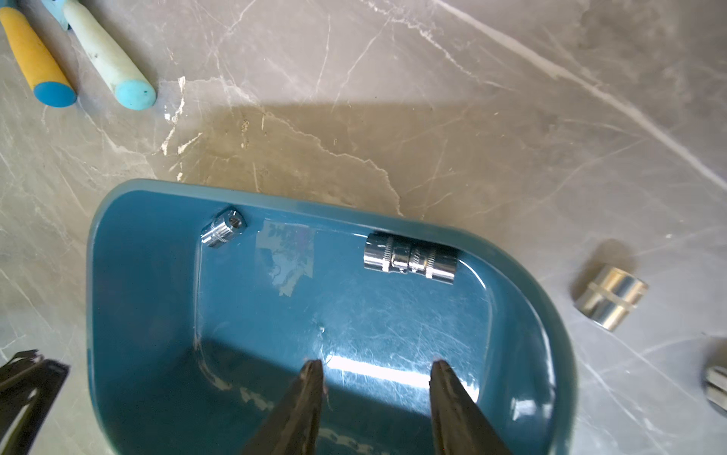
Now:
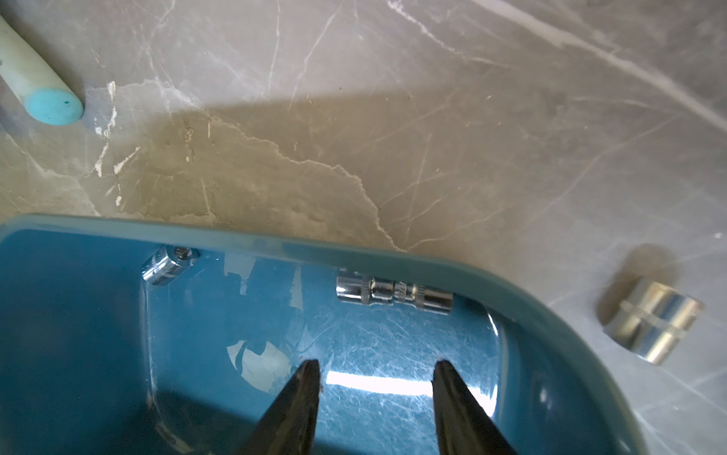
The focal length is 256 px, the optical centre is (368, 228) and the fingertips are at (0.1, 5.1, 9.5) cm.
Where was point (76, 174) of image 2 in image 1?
[144, 152]
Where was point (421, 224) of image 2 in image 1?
[434, 212]
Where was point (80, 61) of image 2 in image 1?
[156, 58]
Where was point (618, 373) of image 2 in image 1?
[583, 341]
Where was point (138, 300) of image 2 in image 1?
[194, 258]
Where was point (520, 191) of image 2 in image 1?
[516, 190]
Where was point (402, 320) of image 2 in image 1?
[413, 289]
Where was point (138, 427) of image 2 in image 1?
[185, 365]
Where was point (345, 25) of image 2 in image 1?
[384, 46]
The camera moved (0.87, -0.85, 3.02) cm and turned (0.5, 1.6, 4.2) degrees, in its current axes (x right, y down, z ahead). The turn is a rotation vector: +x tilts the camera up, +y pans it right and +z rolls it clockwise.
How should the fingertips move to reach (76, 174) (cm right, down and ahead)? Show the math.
In image 1: (144, 152)
Lens distortion: small
With the camera's turn undone = (144, 152) rotated by (-0.5, -1.6, -4.2) degrees = (127, 170)
Disparity in x = 127 − 76 = 51 px
Pixels from centre = 127 − 368 = -241 px
Depth = (focal length × move right − pixels from centre × move ahead) / disparity = (256 × 0.87 − (-241) × 3.02) / 51 = (222.72 − (-727.82)) / 51 = 950.54 / 51 = 18.6 cm
Right of the camera ≈ -21.3 cm
Down from the camera ≈ -3.6 cm
Offset = (right, down, depth) − fingertips = (-21.3, -3.6, 18.6) − (0.1, 5.1, 9.5) = (-21.4, -8.7, 9.1) cm
Would the fingertips close on that exact spot? no
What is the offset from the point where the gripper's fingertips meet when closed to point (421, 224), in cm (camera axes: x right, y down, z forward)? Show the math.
In image 1: (434, 212)
Lens distortion: small
With the camera's turn undone = (434, 212) rotated by (-0.5, -1.6, -4.2) degrees = (425, 210)
Disparity in y = 210 − 224 = -14 px
Pixels from centre = 210 − 228 = -18 px
Depth = (focal length × move down − pixels from centre × move ahead) / disparity = (256 × (-0.85) − (-18) × 3.02) / (-14) = (-217.6 − (-54.36)) / (-14) = -163.24 / (-14) = 11.7 cm
Right of the camera = (x − centre x) × depth / focal length = (421 − 368) × 11.7 / 256 = 2.4 cm
Down from the camera = (y − centre y) × depth / focal length = (224 − 228) × 11.7 / 256 = -0.2 cm
Offset = (right, down, depth) − fingertips = (2.4, -0.2, 11.7) − (0.1, 5.1, 9.5) = (2.3, -5.3, 2.2) cm
Would the fingertips close on that exact spot? no
